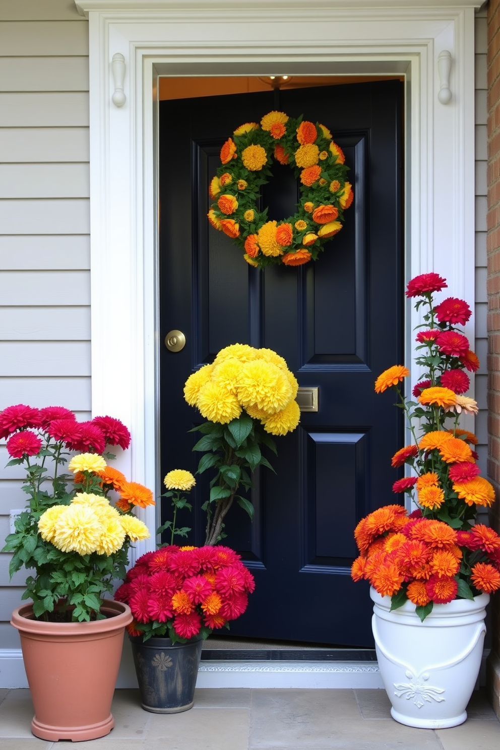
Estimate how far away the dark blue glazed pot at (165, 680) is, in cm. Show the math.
Opposite edges: (165, 637), (165, 713)
Physical size ≈ 22.8 cm
Apparent size = 713 - 637 = 76 px
Focal length ≈ 780 px
Depth = focal length * physical size / apparent size = 780 * 22.8 / 76 = 234.0 cm
